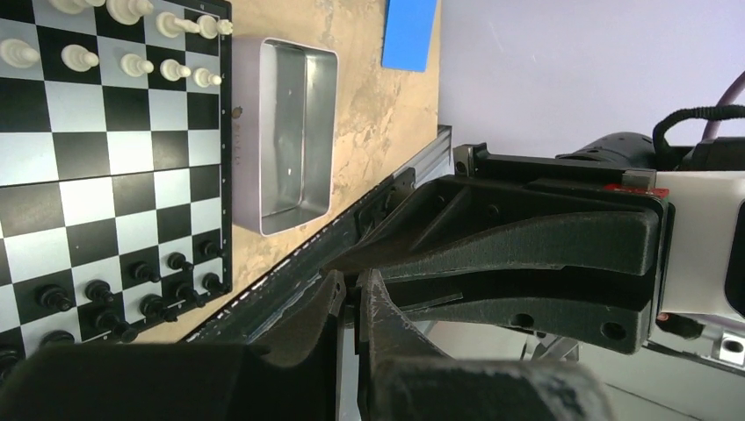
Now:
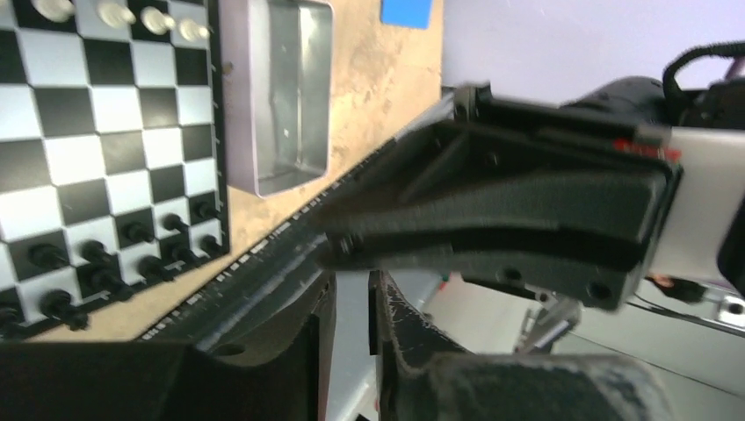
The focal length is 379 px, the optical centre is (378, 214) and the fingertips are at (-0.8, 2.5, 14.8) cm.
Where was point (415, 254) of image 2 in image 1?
[427, 303]
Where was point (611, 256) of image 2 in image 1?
[621, 296]
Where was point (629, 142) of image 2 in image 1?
[619, 185]
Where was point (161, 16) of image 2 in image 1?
[177, 65]
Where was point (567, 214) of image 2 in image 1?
[570, 254]
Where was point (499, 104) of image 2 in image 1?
[495, 158]
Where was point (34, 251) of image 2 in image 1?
[41, 292]
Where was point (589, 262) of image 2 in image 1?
[600, 303]
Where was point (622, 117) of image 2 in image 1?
[612, 165]
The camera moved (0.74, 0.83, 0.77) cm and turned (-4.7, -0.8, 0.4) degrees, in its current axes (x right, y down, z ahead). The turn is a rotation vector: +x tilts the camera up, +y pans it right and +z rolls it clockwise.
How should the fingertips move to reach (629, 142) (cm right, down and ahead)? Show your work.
Same point in image 1: (619, 185)
Lens distortion: small
Corrected for the turn = (619, 185) rotated by (4.7, 0.8, -0.4) degrees = (629, 151)
Parallax in y = 151 - 142 = 9 px, too small to triangulate
Depth by eye ≈ 13.3 cm
Right of the camera = (x - centre x) * depth / focal length = (629 - 378) * 13.3 / 379 = 8.8 cm
Down from the camera = (y - centre y) * depth / focal length = (142 - 214) * 13.3 / 379 = -2.5 cm
From the fingertips = (right, down, depth) - fingertips = (8.8, -2.5, 13.3) - (-0.8, 2.5, 14.8) = (9.6, -5.0, -1.5) cm
Between the fingers? no
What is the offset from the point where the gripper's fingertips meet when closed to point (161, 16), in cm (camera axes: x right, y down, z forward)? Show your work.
Same point in image 1: (177, 65)
Lens distortion: small, but there's too little parallax to triangulate reliably
Depth by eye ≈ 27.9 cm
Right of the camera ≈ -16.2 cm
Down from the camera ≈ -14.8 cm
From the fingertips = (right, down, depth) - fingertips = (-16.2, -14.8, 27.9) - (-0.8, 2.5, 14.8) = (-15.4, -17.3, 13.1) cm
Between the fingers? no
